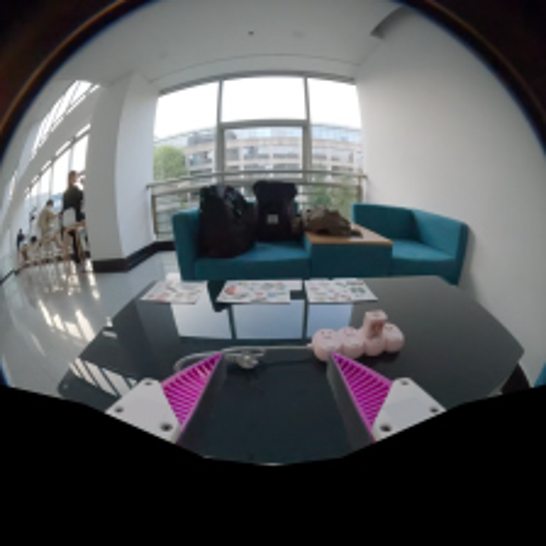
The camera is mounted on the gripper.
Operator: Guess how far the surface at column 447, row 193 is from the lens.
A. 31 centimeters B. 16 centimeters C. 58 centimeters D. 112 centimeters
Robot: D
Operator: If I'm looking through this camera, how far away is the surface at column 259, row 235?
A. 82 centimeters B. 144 centimeters
Robot: B
Operator: Can you tell how far the surface at column 271, row 313 is from the camera?
A. 54 centimeters B. 31 centimeters
Robot: A
Operator: Please report the distance between the lens and the surface at column 371, row 159.
A. 237 centimeters B. 32 centimeters C. 62 centimeters D. 121 centimeters
Robot: A
Operator: How far back from the lens is the surface at column 176, row 198?
A. 1934 centimeters B. 555 centimeters C. 1036 centimeters D. 297 centimeters
Robot: D
Operator: Which sits closer to the camera, the surface at column 108, row 225 or the surface at column 237, row 125, in this frame?
A. the surface at column 237, row 125 B. the surface at column 108, row 225
Robot: B
Operator: Distance from the surface at column 237, row 125 to the surface at column 108, row 225?
A. 234 centimeters B. 413 centimeters
Robot: A
